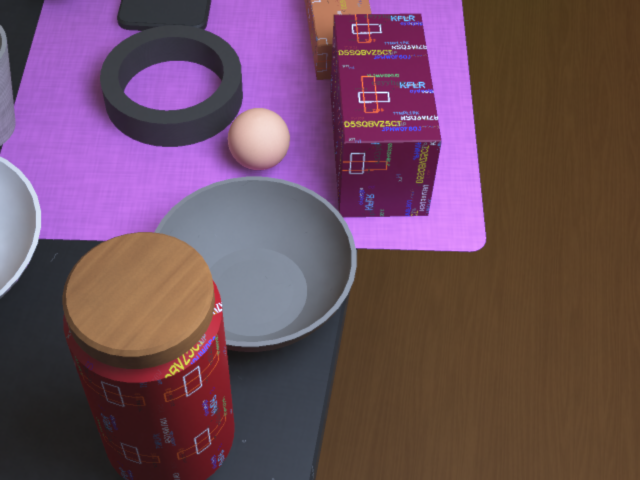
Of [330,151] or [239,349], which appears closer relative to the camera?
[239,349]

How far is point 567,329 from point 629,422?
0.154m

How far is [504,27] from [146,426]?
4.667 feet

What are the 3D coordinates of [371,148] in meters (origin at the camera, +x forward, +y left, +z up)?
(0.608, -0.032, 0.057)

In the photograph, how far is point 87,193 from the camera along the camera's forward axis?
67.1cm

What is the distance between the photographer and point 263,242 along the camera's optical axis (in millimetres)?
641

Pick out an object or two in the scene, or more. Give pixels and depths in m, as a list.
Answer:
- box (383,116): 0.617 m
- jar (151,356): 0.428 m

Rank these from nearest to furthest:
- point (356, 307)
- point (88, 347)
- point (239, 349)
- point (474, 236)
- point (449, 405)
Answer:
point (88, 347), point (239, 349), point (474, 236), point (449, 405), point (356, 307)

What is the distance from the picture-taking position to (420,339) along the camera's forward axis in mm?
1359

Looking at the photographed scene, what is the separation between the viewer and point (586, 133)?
160.1 cm

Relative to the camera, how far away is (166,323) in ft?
1.424

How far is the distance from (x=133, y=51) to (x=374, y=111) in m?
0.210

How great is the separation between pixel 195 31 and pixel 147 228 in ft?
0.562

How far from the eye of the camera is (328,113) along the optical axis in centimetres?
72.2

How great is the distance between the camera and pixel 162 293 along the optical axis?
44.4cm

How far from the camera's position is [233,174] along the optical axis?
685 millimetres

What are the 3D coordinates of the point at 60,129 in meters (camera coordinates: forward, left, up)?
(0.706, 0.187, 0.080)

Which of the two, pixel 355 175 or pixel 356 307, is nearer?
pixel 355 175
